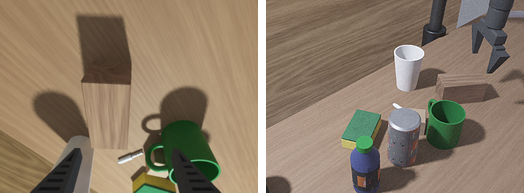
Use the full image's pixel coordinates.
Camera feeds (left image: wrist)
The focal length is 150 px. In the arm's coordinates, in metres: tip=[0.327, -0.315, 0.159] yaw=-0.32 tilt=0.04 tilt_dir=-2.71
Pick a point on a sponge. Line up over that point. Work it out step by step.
Sponge: at (152, 184)
Going straight down, the gripper lands at: (128, 107)
Error right in the picture ≈ 0.062 m
Error up in the picture ≈ -0.270 m
Picture right, in the arm's axes = (cos(yaw), sin(yaw)) = (cos(-0.32), sin(-0.32)) = (0.949, -0.315)
Picture up, in the arm's axes = (-sin(yaw), cos(yaw)) = (0.315, 0.949)
Move = error right * picture right + error up * picture up = 0.062 * (0.949, -0.315) + (-0.270) * (0.315, 0.949) = (-0.026, -0.276) m
New position = tip + move = (0.327, -0.315) + (-0.026, -0.276) = (0.301, -0.591) m
Distance to move = sqrt((-0.026)^2 + (-0.276)^2) = 0.277 m
Lined up already (within 0.02 m)? 0.277 >= 0.02, so no
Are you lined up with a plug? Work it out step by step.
Plug: at (129, 157)
Going straight down, the gripper lands at: (128, 107)
Error right in the picture ≈ 0.002 m
Error up in the picture ≈ -0.191 m
Picture right, in the arm's axes = (cos(yaw), sin(yaw)) = (cos(-0.32), sin(-0.32)) = (0.949, -0.315)
Picture up, in the arm's axes = (-sin(yaw), cos(yaw)) = (0.315, 0.949)
Move = error right * picture right + error up * picture up = 0.002 * (0.949, -0.315) + (-0.191) * (0.315, 0.949) = (-0.058, -0.182) m
New position = tip + move = (0.327, -0.315) + (-0.058, -0.182) = (0.269, -0.497) m
Distance to move = sqrt((-0.058)^2 + (-0.182)^2) = 0.191 m
Lined up (within 0.02 m)? 0.191 >= 0.02, so no
